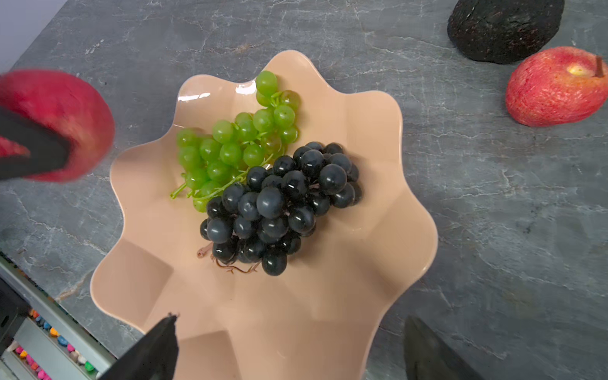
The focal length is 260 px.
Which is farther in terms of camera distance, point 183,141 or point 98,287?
point 183,141

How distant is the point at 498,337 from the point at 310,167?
0.575ft

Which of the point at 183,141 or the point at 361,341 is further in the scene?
the point at 183,141

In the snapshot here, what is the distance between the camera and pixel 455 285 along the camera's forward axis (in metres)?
0.210

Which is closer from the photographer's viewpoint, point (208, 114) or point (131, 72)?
point (208, 114)

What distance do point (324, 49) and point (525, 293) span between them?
0.287m

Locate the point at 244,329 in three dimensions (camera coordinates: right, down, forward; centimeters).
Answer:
(-4.6, 9.9, 19.7)

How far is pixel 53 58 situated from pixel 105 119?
43.7 centimetres

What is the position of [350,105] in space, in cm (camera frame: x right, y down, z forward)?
(3.8, -6.6, 21.6)

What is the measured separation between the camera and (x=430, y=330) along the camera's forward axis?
0.285 ft

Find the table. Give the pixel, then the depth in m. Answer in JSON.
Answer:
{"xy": [525, 192], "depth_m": 0.225}

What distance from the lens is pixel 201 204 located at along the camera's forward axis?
22.2 cm

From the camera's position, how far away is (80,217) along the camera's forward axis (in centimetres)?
28.8

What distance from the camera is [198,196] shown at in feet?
0.719

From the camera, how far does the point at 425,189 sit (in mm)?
237

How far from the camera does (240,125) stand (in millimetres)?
219

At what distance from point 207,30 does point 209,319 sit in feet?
1.146

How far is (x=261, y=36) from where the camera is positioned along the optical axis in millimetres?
334
